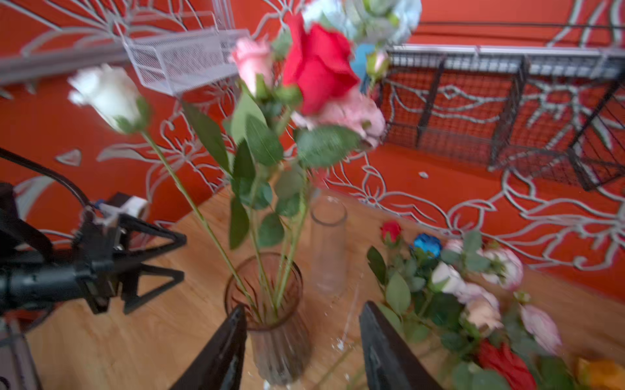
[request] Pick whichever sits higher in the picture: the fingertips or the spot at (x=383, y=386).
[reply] The fingertips
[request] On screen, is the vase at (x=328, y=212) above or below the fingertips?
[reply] Above
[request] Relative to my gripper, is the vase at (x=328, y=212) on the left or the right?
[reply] right
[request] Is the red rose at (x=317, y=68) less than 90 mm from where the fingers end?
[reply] No
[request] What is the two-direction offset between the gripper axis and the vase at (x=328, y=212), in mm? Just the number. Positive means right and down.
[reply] (46, 125)
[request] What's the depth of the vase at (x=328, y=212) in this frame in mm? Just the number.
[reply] 394
